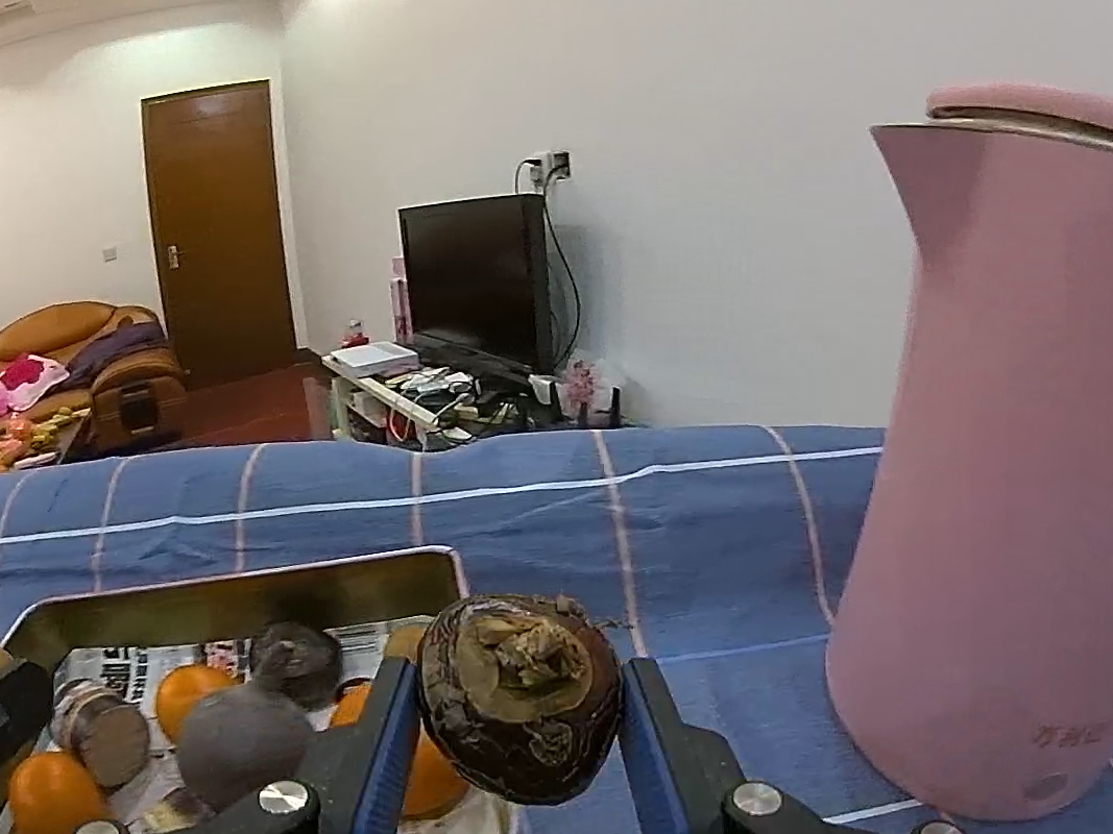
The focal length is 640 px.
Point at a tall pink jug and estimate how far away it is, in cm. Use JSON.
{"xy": [1047, 538], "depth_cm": 12.3}
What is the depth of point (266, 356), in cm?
413.6
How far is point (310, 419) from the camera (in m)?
3.187
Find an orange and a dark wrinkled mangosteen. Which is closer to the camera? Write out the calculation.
Orange: at (167, 707), depth ≈ 20.2 cm
Dark wrinkled mangosteen: at (519, 679), depth ≈ 10.4 cm
Comparison: 10.4 < 20.2
Closer to the camera: dark wrinkled mangosteen
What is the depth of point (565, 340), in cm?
161.3
